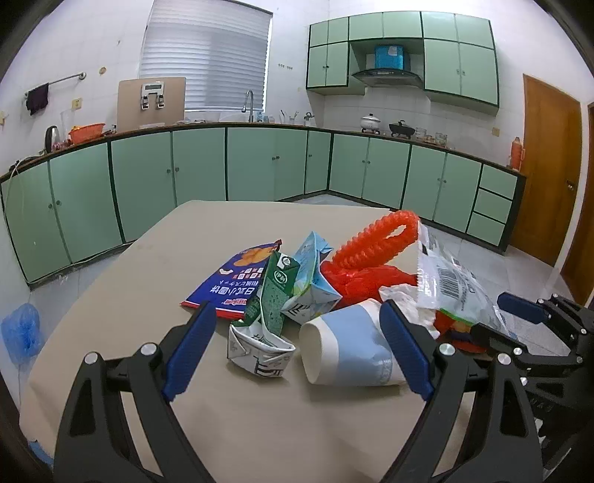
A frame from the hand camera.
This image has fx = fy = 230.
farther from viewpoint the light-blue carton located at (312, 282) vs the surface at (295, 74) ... surface at (295, 74)
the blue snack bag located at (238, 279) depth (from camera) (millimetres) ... 243
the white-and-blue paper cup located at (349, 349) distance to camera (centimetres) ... 14.4
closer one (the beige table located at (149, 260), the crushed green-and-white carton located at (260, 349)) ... crushed green-and-white carton
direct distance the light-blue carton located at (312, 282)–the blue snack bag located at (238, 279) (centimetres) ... 9.2
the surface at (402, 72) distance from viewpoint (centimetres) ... 166.0
